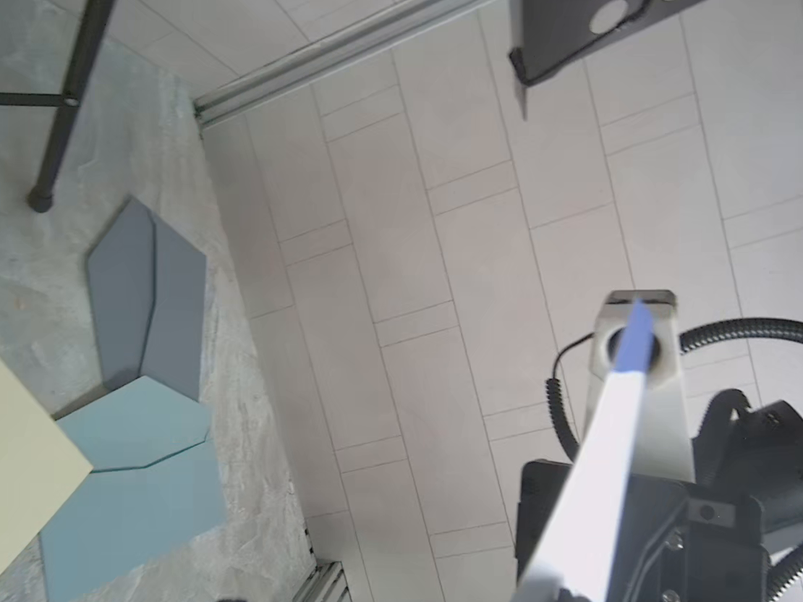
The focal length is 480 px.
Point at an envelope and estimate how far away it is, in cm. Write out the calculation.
Pixel: (147, 501)
Endpoints: (78, 409), (154, 558)
Apparent span = √((154 − 78)² + (558 − 409)²) = 167 px
Actual span ≈ 15.3 cm
Distance = focal length × actual span ÷ apparent span = 480 × 15.3 ÷ 167 = 44.0 cm
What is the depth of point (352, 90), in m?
0.723
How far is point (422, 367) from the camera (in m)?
0.757
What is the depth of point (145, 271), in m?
0.544
